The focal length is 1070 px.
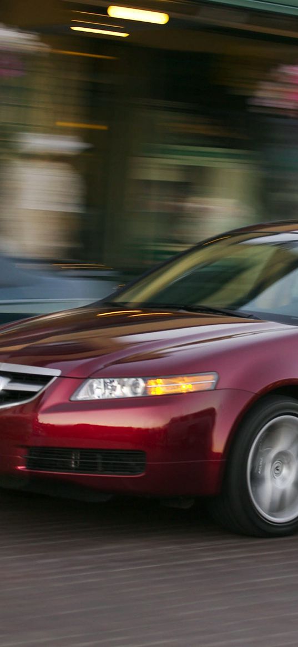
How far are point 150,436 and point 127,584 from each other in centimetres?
74

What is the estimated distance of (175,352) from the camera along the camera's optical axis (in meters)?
4.78

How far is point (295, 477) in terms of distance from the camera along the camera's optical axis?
502cm

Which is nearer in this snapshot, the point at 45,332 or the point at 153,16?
the point at 45,332

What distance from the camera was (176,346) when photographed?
4836 millimetres

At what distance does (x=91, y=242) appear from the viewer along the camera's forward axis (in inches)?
445

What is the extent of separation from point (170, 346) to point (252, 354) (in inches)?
14.6

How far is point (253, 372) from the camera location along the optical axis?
482 centimetres

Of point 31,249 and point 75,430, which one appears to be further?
point 31,249

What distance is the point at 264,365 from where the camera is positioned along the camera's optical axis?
16.0ft

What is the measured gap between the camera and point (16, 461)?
4.69 m

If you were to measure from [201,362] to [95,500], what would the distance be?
768 mm

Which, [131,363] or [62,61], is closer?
[131,363]

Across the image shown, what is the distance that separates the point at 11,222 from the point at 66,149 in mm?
1048

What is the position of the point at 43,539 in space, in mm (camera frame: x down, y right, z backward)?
(934, -456, -4648)

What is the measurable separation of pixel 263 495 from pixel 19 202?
6.36 m

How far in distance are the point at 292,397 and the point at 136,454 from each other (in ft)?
2.94

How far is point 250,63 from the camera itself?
11.8m

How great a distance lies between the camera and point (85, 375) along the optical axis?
4664 mm

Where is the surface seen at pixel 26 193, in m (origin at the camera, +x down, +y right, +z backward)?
(-1.30, -1.23, -10.77)

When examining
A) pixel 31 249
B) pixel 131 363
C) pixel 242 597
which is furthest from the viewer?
pixel 31 249

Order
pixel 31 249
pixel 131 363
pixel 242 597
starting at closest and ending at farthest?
1. pixel 242 597
2. pixel 131 363
3. pixel 31 249

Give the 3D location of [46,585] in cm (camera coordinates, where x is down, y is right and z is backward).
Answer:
(98, -38, -401)
